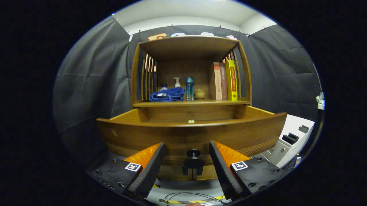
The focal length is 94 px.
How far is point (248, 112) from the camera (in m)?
0.343
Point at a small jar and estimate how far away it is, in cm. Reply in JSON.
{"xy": [200, 94], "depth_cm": 64.5}
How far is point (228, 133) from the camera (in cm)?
15.4
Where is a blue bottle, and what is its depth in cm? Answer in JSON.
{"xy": [189, 88], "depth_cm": 67.0}
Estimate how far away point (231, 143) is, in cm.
15.8
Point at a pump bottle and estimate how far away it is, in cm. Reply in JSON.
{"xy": [177, 82], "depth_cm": 68.8}
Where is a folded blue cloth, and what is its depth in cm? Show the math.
Location: (167, 95)
Endpoints: (149, 95), (183, 93)
Apparent span = sqrt((183 - 149)**2 + (95 - 93)**2) = 34 px
True span ~ 18.9 cm
Distance from the camera = focal length * true span / apparent span = 94 * 18.9 / 34 = 52.3 cm
